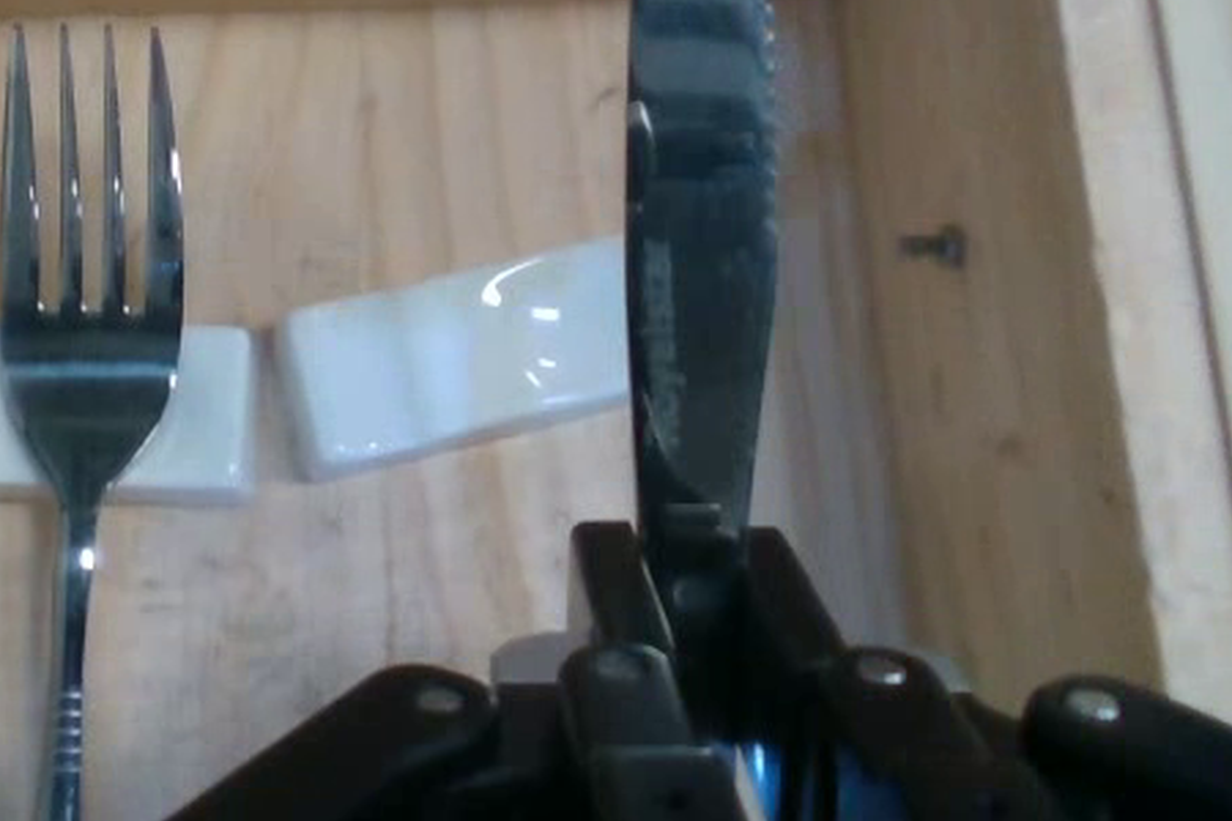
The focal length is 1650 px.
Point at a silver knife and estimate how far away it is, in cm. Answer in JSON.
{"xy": [702, 105], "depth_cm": 16.8}
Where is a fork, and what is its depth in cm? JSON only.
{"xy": [91, 395], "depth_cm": 29.4}
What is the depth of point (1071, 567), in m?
0.256
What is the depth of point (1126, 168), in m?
0.247
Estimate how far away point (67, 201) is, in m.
0.299
